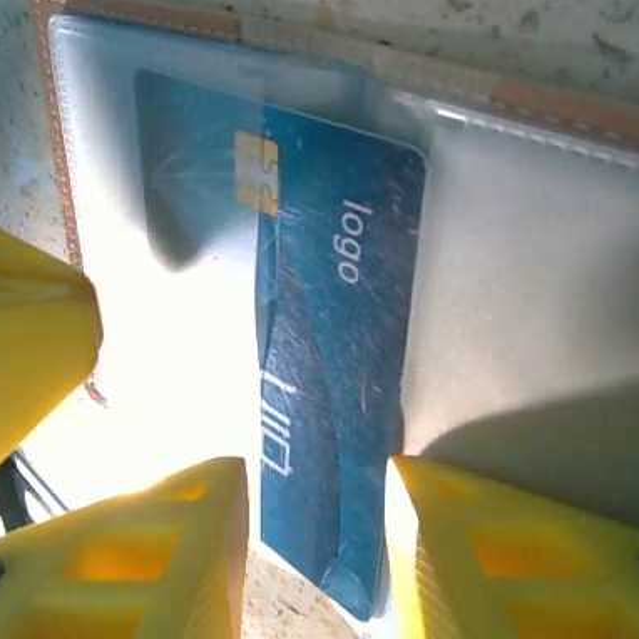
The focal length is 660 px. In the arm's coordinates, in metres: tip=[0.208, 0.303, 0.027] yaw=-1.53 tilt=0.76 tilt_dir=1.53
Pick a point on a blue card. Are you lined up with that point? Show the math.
Blue card: pixel (335, 193)
Where the gripper would land, going straight down: (372, 445)
Gap right in the picture ≈ -0.006 m
Gap up in the picture ≈ 0.039 m
Picture right, in the arm's axes = (cos(yaw), sin(yaw)) = (cos(-1.53), sin(-1.53)) = (0.041, -0.999)
Picture up, in the arm's axes = (-sin(yaw), cos(yaw)) = (0.999, 0.041)
Move = gap right · picture right + gap up · picture up = -0.006 · (0.041, -0.999) + 0.039 · (0.999, 0.041) = (0.039, 0.008) m
Goal = tip + move = (0.208, 0.303) + (0.039, 0.008) = (0.247, 0.311) m
Distance to move = √(0.039² + 0.008²) = 0.040 m
Lined up (within 0.02 m)? 0.040 ≥ 0.02, so no
